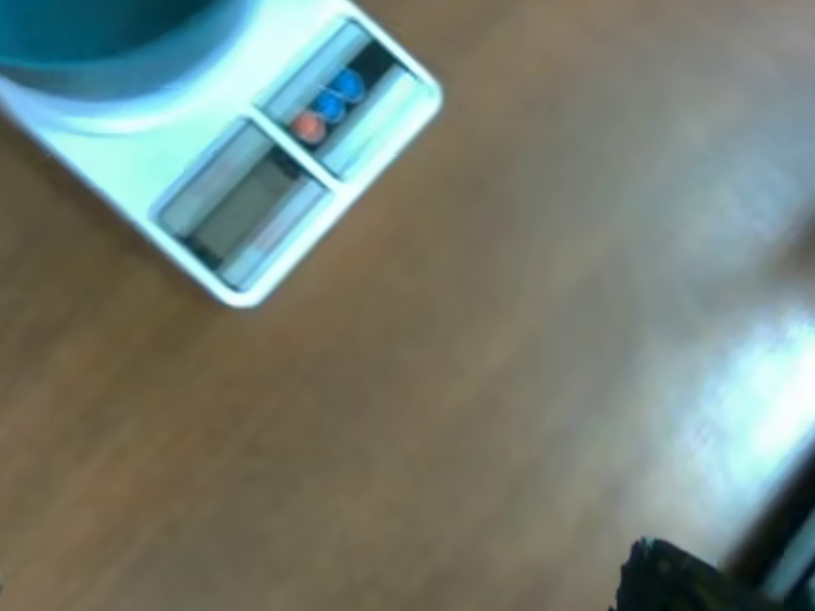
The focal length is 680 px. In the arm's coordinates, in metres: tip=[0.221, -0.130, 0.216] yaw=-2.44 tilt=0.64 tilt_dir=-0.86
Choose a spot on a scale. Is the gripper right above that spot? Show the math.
Scale: pixel (230, 161)
Going straight down, the gripper lands at: (315, 490)
Error right in the image: about -0.043 m
Error up in the image: about 0.153 m
Image right, in the arm's axes = (cos(yaw), sin(yaw)) = (cos(-2.44), sin(-2.44)) = (-0.764, -0.645)
Image up, in the arm's axes = (-sin(yaw), cos(yaw)) = (0.645, -0.764)
Move = error right * image right + error up * image up = -0.043 * (-0.764, -0.645) + 0.153 * (0.645, -0.764) = (0.132, -0.089) m
New position = tip + move = (0.221, -0.130) + (0.132, -0.089) = (0.353, -0.219) m
Distance to move = sqrt(0.132^2 + (-0.089)^2) = 0.159 m
Lined up (within 0.02 m)? 0.159 >= 0.02, so no
